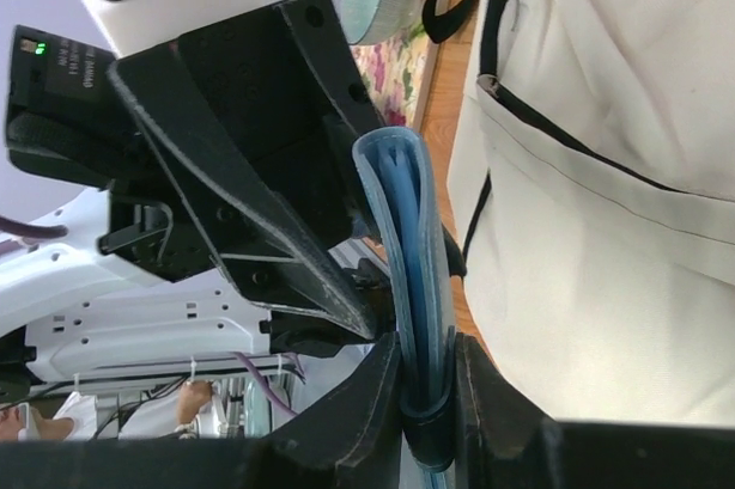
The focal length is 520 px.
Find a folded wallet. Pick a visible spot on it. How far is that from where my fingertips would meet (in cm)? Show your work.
Where the fingertips would meet: at (406, 345), depth ≈ 14.9 cm
Folded wallet: at (409, 226), depth ≈ 12.4 cm
Forward = object depth - fingertip depth = 12.4 - 14.9 = -2.5 cm
Right of the fingertips ≈ 0.2 cm
Down from the fingertips ≈ -3.2 cm
Total distance = sqrt(forward^2 + right^2 + down^2) = sqrt((-2.5)^2 + 0.2^2 + (-3.2)^2) = 4.1 cm
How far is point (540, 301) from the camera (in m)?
0.317
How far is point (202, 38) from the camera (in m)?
0.178
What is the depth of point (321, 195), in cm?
21.9
